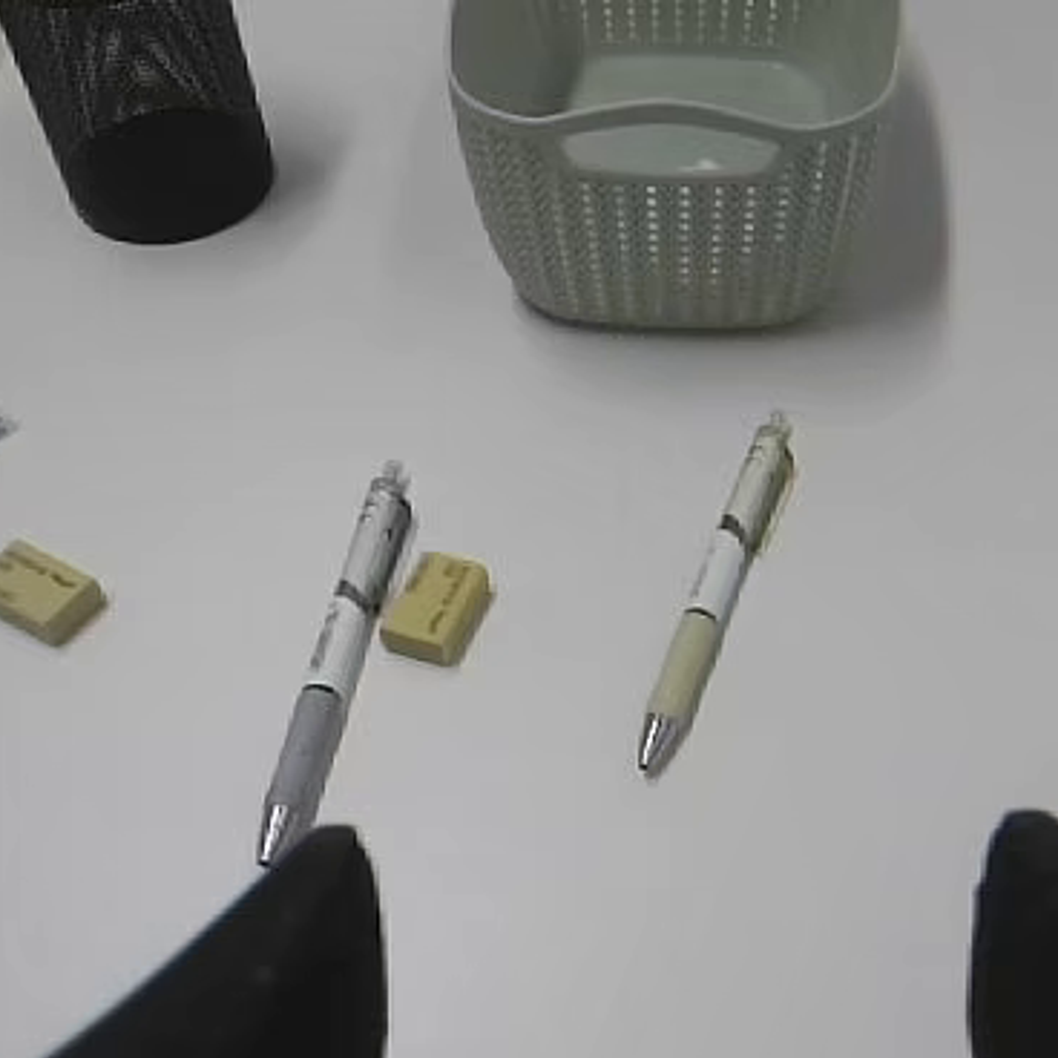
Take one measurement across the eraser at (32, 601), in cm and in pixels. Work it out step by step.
Real size ≈ 2.3 cm
Edges: (20, 625), (55, 559)
Apparent size = sqrt((55 - 20)^2 + (625 - 559)^2) = 75 px
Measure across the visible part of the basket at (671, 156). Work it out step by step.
Real size ≈ 13.1 cm
Edges: (467, 163), (875, 163)
Apparent size = 875 - 467 = 408 px
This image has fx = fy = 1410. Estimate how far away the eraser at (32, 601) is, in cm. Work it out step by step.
Depth = focal length * real size / apparent size = 1410 * 2.3 / 75 = 43.2 cm
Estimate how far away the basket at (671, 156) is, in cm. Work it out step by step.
Depth = focal length * real size / apparent size = 1410 * 13.1 / 408 = 45.3 cm
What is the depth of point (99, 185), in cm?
51.7
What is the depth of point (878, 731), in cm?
40.0
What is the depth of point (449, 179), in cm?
55.5
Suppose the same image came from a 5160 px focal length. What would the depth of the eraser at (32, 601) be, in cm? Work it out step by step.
Depth = focal length * real size / apparent size = 5160 * 2.3 / 75 = 158.2 cm
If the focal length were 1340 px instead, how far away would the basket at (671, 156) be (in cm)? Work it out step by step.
Depth = focal length * real size / apparent size = 1340 * 13.1 / 408 = 43.0 cm
